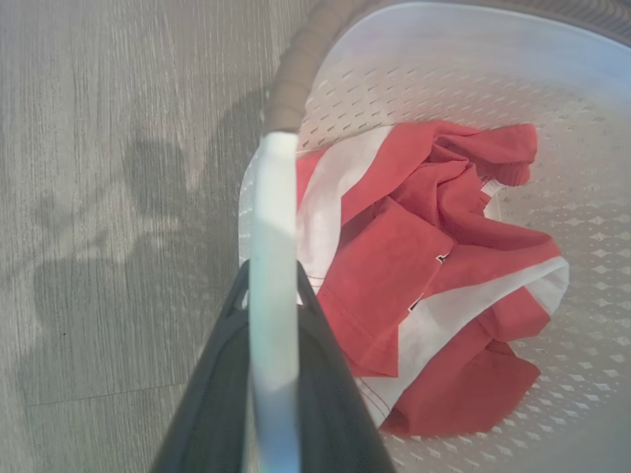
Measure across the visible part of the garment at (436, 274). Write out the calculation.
Actual span ≈ 19.8 cm
Endpoints: (400, 124), (473, 429)
Apparent span = √((473 − 400)² + (429 − 124)²) = 314 px
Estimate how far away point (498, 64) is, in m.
0.162
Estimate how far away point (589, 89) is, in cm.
17.7
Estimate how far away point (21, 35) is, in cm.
20.2
